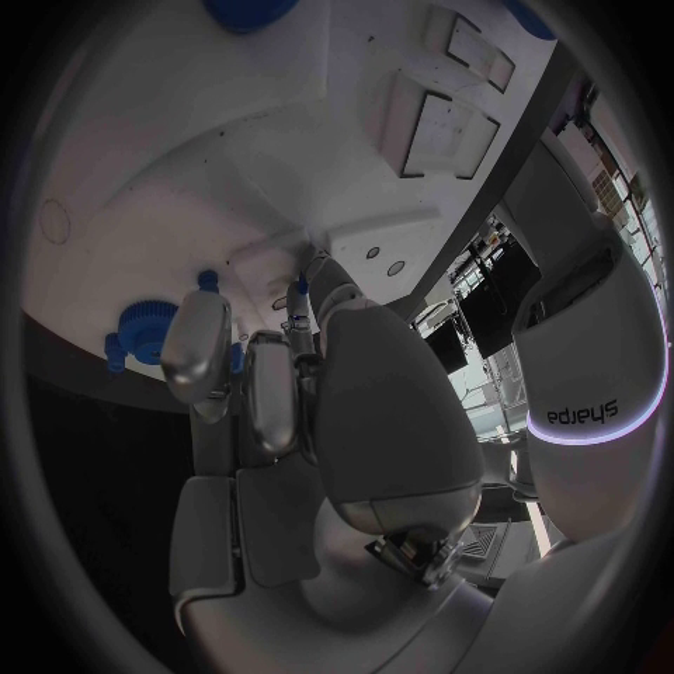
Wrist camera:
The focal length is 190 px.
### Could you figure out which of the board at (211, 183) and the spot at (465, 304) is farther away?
The spot at (465, 304).

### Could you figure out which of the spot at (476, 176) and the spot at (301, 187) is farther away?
The spot at (476, 176).

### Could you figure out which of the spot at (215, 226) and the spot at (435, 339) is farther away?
The spot at (435, 339).

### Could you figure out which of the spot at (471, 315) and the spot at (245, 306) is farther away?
The spot at (471, 315).

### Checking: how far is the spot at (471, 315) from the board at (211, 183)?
~1325 millimetres.

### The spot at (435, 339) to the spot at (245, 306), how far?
~1684 millimetres.

